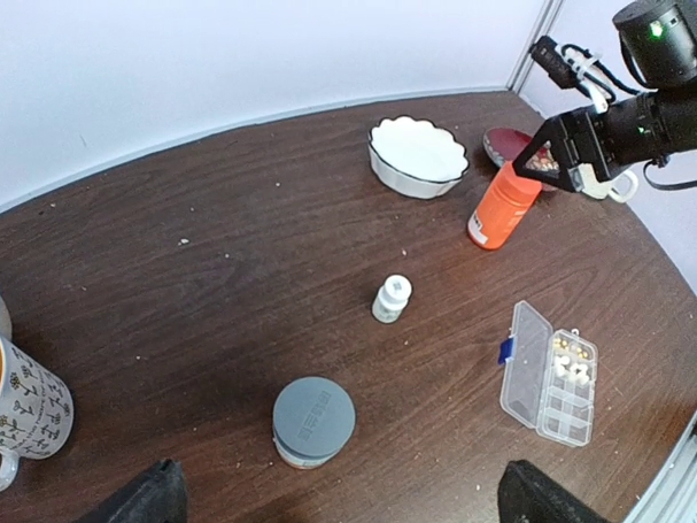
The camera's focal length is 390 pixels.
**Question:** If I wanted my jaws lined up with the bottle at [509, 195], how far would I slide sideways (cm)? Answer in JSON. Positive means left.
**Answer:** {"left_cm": -18.2}

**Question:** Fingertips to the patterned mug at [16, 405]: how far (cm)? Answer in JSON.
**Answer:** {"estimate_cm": 26.3}

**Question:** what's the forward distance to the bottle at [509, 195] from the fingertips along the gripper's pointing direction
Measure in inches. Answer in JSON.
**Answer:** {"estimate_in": 13.3}

